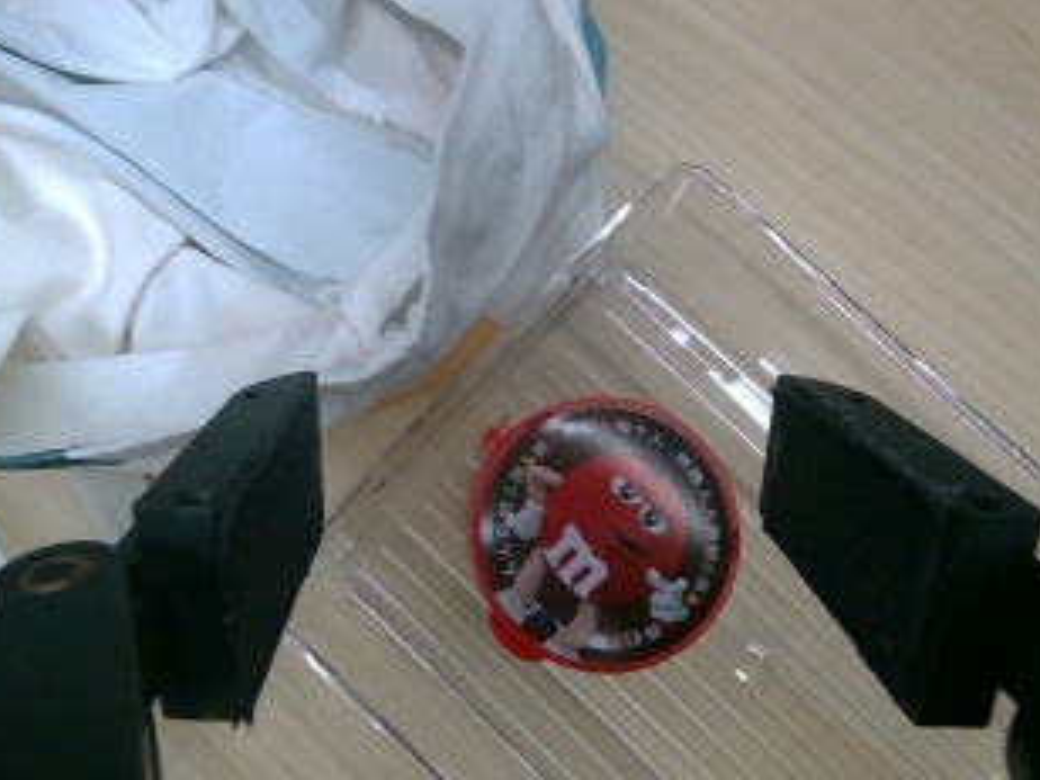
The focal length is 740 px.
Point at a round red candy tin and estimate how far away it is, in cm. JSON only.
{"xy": [602, 501], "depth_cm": 17.1}
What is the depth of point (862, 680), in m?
0.244
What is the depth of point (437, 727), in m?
0.238
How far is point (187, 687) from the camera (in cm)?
7.0
